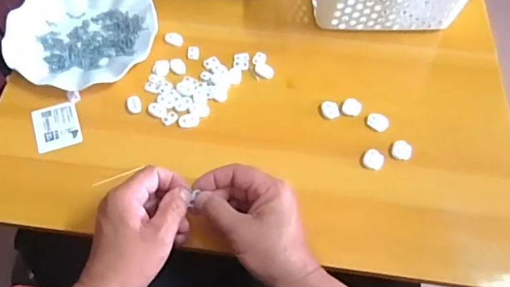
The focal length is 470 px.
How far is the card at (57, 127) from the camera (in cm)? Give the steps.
Edges: (34, 133), (79, 120)
Physical size ≈ 5.4 cm
Size in the image = √((79 − 34)² + (133 − 120)²) = 47 px
Distance = focal length × physical size ÷ size in the image = 470 × 5.4 ÷ 47 = 54.0 cm
